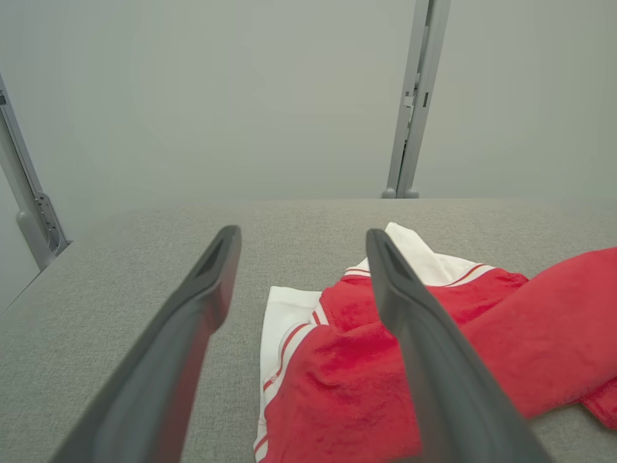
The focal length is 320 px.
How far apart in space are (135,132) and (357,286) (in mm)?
725

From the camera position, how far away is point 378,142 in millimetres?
839

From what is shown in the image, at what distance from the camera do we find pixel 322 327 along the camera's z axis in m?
0.217

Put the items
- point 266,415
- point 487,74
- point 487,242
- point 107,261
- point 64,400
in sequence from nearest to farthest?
point 266,415 < point 64,400 < point 107,261 < point 487,242 < point 487,74

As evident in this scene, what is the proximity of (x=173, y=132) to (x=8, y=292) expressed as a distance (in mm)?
524

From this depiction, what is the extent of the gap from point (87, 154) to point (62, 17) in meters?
0.310

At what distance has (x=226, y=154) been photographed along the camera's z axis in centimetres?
81.3

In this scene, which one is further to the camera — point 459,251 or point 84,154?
point 84,154

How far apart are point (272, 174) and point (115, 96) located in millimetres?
426

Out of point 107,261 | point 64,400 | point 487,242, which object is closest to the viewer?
point 64,400

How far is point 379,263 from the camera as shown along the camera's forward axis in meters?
0.092

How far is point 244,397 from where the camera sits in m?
0.236

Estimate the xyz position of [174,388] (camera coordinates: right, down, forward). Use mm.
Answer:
(-26, 31, 61)

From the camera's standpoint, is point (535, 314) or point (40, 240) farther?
point (40, 240)

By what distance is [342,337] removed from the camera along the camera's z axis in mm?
212

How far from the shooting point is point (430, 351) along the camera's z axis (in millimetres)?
68

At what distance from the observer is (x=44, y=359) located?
256mm

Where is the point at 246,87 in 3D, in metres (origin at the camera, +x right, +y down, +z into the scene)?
(-0.148, -0.346, 0.736)

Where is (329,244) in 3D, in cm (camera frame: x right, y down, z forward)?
(2.7, 1.6, 40.1)

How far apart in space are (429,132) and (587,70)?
41.4cm

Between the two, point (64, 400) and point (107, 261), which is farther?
point (107, 261)

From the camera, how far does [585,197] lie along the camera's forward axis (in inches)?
38.21

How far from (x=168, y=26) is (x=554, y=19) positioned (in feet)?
2.902
